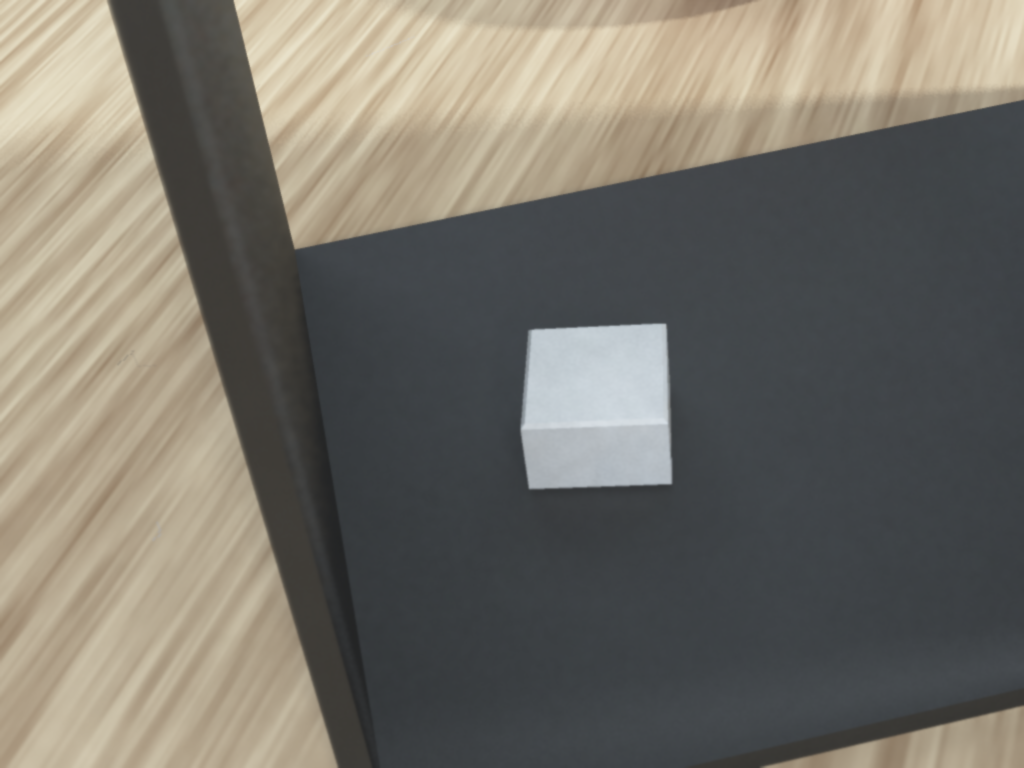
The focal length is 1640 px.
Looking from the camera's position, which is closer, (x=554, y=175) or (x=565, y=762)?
(x=565, y=762)

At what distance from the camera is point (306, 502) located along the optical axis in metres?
0.235

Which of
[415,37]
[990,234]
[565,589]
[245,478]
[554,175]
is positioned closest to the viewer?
[565,589]

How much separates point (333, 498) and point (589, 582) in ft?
0.176

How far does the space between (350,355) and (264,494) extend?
0.151m

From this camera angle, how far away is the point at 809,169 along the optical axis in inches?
15.74

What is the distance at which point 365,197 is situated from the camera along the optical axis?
0.421 m

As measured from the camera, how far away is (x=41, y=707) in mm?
306

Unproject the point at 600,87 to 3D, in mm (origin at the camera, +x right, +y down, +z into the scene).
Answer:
(24, -81, 448)

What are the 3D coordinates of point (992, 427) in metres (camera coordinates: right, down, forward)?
(0.096, 0.009, 0.327)

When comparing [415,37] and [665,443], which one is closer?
[665,443]

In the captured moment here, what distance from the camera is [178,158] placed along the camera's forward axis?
7.16 inches

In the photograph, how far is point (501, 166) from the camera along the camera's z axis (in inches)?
16.71

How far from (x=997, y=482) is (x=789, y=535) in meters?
0.042

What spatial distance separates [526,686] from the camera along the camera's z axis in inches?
11.46

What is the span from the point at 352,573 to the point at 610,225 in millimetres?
119

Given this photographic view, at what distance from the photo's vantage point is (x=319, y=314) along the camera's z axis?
1.240 feet

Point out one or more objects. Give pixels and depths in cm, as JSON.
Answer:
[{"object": "block", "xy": [597, 407], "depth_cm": 31.7}]
